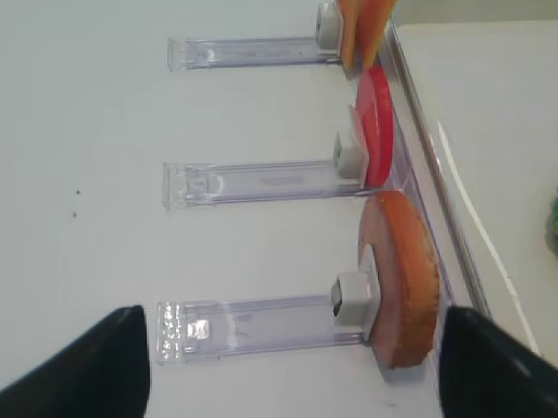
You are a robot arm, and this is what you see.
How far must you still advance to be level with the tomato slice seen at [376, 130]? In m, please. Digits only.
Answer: 0.237
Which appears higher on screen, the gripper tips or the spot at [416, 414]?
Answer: the gripper tips
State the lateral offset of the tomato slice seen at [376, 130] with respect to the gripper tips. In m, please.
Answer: right 0.057
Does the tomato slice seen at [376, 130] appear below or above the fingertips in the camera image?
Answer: above
